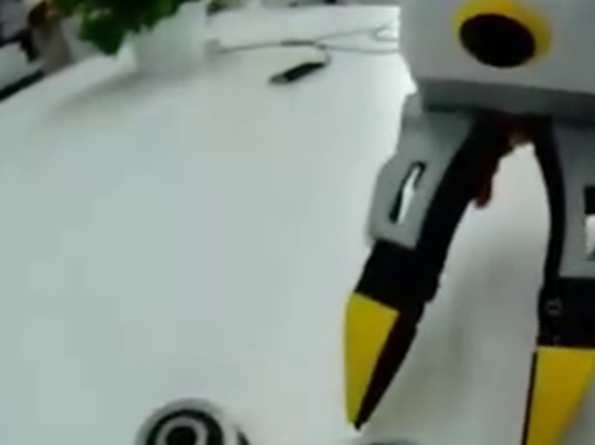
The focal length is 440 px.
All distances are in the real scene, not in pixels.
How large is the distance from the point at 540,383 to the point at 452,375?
0.063 m

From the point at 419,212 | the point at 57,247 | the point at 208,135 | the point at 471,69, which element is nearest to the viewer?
the point at 471,69

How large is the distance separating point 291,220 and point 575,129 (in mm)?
196

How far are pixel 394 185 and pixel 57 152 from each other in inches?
18.86

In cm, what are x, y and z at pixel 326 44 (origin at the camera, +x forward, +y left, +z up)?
(83.9, -4.6, 35.9)

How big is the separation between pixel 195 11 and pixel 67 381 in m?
0.686

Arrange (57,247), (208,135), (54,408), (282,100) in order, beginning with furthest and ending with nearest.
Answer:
(282,100)
(208,135)
(57,247)
(54,408)

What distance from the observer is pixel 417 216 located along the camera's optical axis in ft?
0.515

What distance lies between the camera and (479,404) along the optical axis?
0.529 feet

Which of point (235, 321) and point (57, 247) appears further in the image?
point (57, 247)

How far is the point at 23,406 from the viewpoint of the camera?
181mm

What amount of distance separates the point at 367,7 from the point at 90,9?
111.1 cm

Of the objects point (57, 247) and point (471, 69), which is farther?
point (57, 247)

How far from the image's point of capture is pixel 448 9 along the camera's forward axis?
111mm

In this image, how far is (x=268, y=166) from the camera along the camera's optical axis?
0.372 metres

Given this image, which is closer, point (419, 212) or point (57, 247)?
point (419, 212)

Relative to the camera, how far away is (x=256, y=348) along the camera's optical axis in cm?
20.3

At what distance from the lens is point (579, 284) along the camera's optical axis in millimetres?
118

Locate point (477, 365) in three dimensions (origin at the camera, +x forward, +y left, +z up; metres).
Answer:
(0.179, -0.080, -0.064)

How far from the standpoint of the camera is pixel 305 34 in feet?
3.225

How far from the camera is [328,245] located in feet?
0.877

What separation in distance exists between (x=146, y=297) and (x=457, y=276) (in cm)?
17.8

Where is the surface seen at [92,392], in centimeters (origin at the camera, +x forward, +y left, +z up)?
(18.8, 10.4, -7.8)
